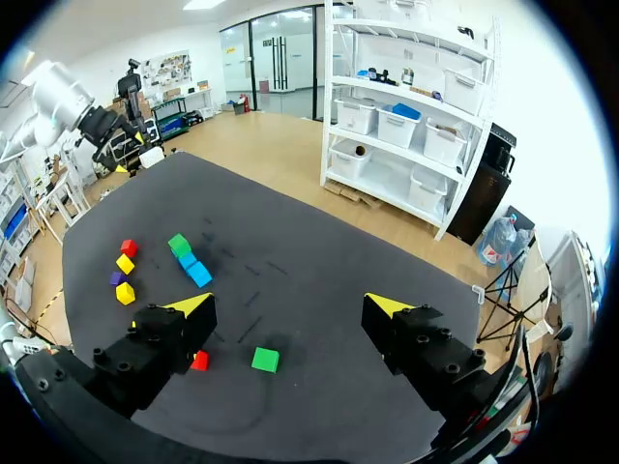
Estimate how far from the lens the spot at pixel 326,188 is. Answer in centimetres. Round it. That's 177 centimetres.
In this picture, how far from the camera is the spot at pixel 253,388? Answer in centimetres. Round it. It's about 22 centimetres away.
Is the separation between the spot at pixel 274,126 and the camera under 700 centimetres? Yep
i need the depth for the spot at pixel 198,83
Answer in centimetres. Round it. Looks like 300 centimetres.
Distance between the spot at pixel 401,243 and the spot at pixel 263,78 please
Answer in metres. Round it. Approximately 3.65 metres.
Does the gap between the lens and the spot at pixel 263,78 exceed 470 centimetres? Nope
